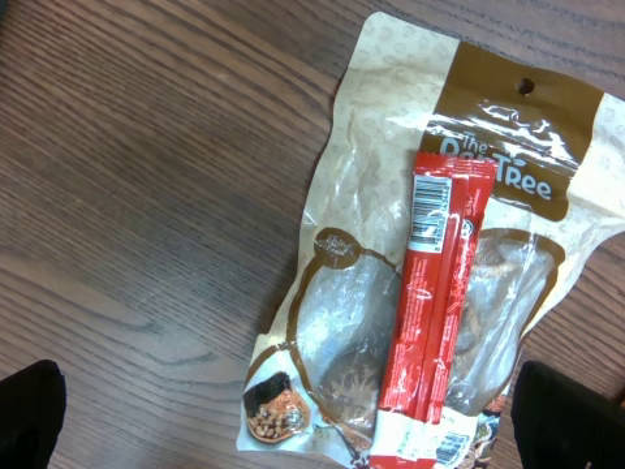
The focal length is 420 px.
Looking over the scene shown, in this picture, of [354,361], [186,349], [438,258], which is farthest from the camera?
[186,349]

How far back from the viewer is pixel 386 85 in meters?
0.193

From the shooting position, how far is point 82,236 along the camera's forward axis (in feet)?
0.731

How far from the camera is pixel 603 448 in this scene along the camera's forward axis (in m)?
0.071

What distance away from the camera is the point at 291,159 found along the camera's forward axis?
21.2cm

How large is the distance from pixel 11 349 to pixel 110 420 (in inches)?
2.91

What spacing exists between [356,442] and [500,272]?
113 millimetres

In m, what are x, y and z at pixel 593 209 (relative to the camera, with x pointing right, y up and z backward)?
(0.125, 0.011, -0.197)

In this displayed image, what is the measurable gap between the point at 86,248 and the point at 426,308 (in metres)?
0.180

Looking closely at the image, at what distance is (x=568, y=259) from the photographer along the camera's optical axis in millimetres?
205

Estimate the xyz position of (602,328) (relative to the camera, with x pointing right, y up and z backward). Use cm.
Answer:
(15.6, -5.1, -23.8)

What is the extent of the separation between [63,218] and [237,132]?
10.7 cm

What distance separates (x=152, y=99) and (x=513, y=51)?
0.172 meters

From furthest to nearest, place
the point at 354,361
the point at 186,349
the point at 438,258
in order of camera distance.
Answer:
the point at 186,349 > the point at 354,361 > the point at 438,258

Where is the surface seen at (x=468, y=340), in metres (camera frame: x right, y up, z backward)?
(0.075, -0.052, -0.210)

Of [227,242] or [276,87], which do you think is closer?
[276,87]

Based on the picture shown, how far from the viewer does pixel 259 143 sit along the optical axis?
0.690 feet

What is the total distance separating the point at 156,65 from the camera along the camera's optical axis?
20.0cm

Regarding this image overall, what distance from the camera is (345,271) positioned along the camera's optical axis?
0.710ft

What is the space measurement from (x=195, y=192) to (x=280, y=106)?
0.061m

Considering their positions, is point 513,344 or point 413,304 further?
point 513,344

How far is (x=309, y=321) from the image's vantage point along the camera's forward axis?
220mm
